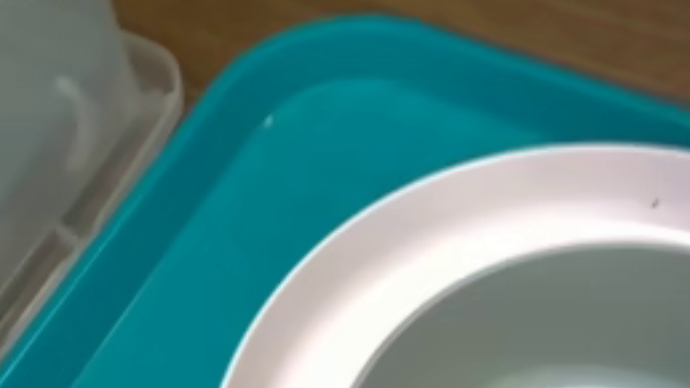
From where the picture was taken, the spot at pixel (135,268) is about 257 millimetres away.
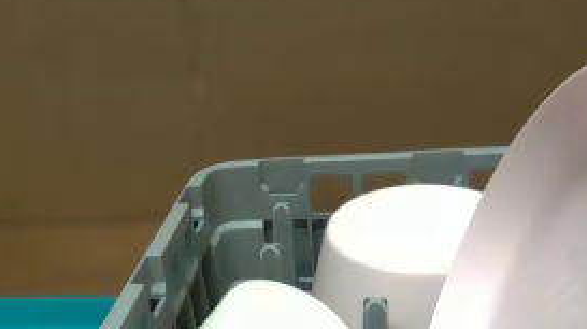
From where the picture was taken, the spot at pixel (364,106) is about 604 millimetres away.
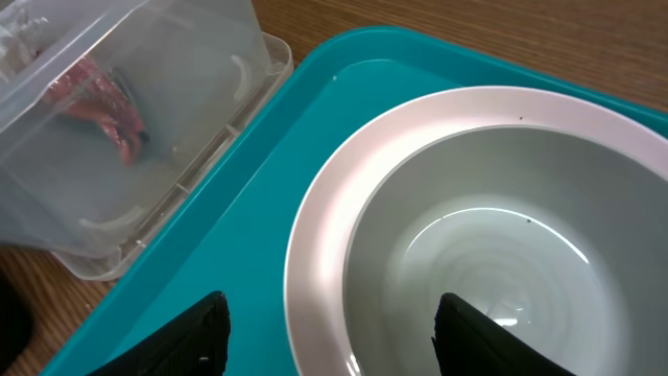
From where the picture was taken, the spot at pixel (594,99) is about 172 millimetres away.
